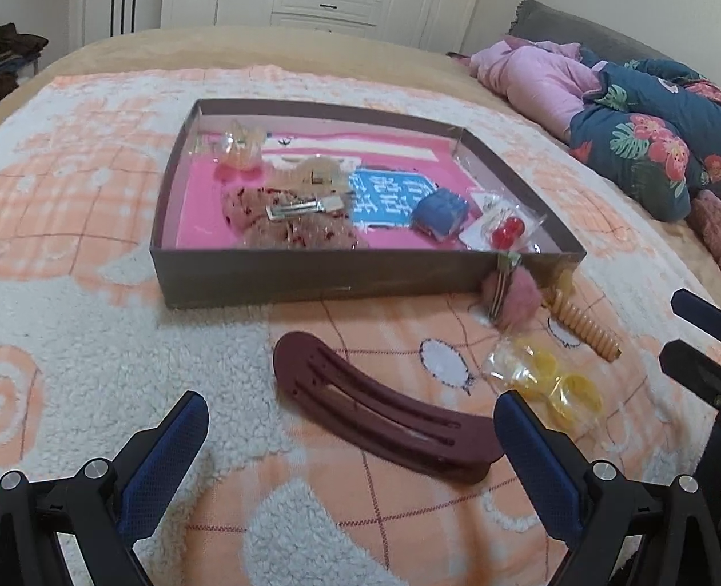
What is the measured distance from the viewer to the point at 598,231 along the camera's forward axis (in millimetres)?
369

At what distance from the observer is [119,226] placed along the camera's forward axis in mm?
189

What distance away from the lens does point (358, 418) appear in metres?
0.138

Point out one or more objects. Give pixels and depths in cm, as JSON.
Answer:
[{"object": "tray", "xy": [293, 278], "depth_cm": 16.9}]

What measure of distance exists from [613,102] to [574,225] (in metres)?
0.589

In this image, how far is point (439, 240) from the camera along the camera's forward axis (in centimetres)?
25.0

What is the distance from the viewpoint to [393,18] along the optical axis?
2.074 m

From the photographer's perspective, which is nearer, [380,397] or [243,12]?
[380,397]

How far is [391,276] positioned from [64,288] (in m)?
0.186

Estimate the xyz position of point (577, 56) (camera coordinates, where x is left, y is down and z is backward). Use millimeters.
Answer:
(-1027, -1110, -1134)

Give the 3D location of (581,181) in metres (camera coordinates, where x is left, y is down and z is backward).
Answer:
(-0.377, -0.191, -0.495)

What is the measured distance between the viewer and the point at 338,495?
0.385ft

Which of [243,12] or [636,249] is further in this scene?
[243,12]

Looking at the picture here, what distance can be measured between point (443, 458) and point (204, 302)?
0.132m

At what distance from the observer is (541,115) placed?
0.761 metres

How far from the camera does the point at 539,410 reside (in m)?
0.162

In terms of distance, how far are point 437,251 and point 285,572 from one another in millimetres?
164

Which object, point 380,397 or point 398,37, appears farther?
point 398,37
